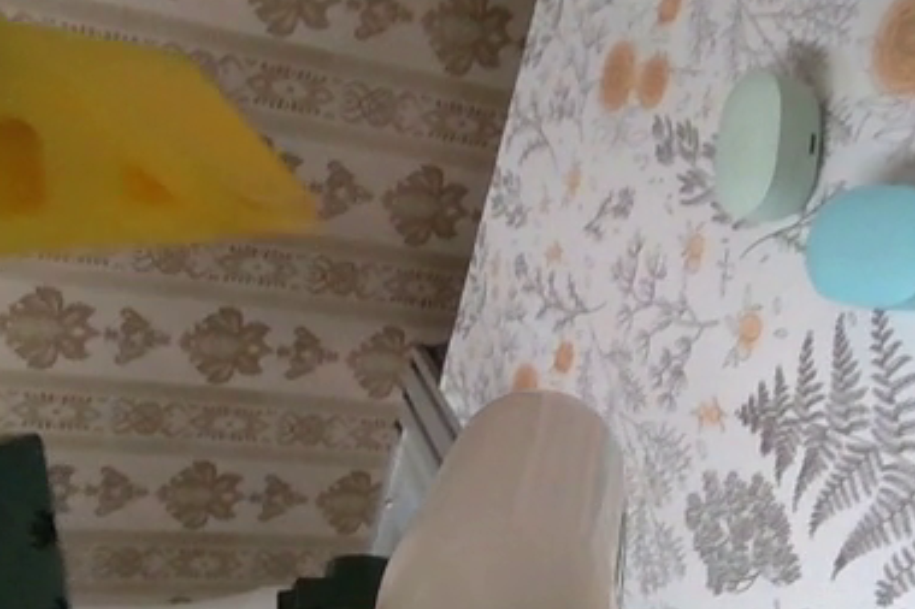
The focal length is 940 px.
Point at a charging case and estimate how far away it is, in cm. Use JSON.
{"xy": [771, 119], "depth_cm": 36.1}
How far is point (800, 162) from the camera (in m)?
0.36
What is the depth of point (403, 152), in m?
0.74
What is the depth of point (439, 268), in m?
0.79
